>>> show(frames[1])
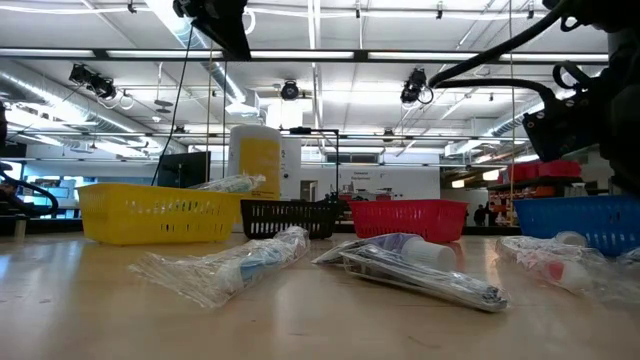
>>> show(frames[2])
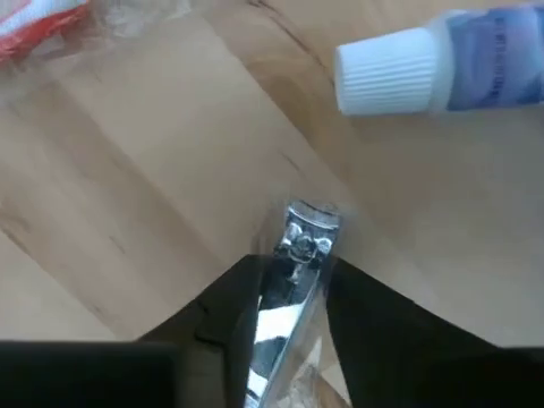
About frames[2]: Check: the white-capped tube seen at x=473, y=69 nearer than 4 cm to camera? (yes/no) No
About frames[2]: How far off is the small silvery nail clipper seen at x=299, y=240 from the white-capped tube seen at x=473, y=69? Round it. About 5 cm
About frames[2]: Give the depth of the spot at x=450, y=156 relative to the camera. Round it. About 9 cm
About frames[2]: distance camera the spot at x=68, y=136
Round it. About 9 cm
